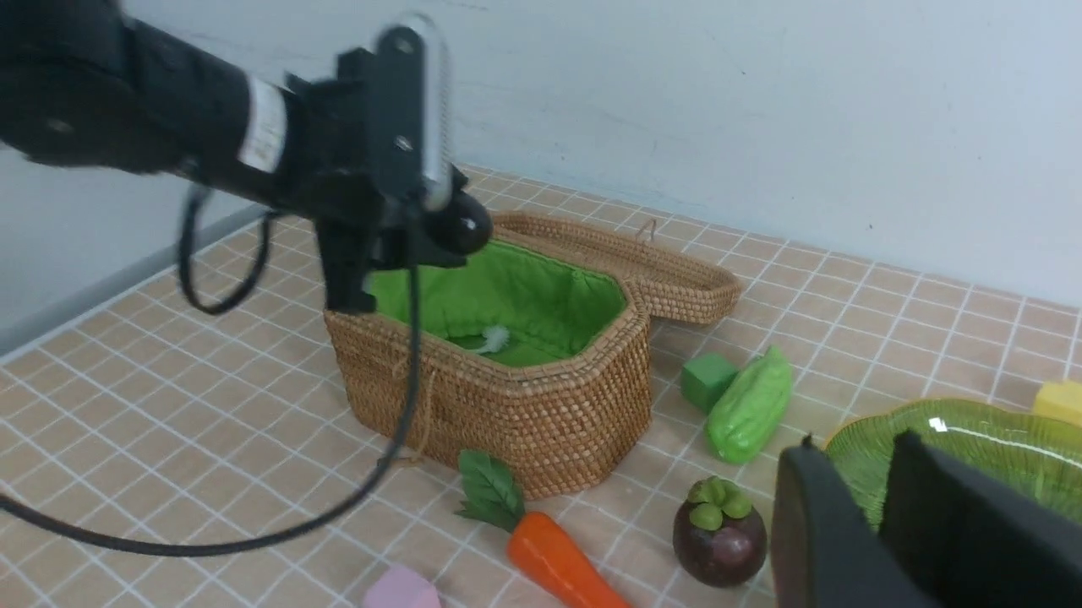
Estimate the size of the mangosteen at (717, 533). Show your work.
Actual size ≈ 6.4 cm
Endpoints: (684, 501), (756, 572)
Size in the image = √((756 − 684)² + (572 − 501)²) = 101 px
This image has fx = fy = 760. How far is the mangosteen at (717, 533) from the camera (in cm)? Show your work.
Depth = focal length × actual size ÷ size in the image = 760 × 6.4 ÷ 101 = 48.2 cm
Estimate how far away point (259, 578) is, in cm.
56.6
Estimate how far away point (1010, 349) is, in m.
0.702
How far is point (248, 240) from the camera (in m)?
1.000
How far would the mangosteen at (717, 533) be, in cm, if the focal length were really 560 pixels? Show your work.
Depth = focal length × actual size ÷ size in the image = 560 × 6.4 ÷ 101 = 35.5 cm
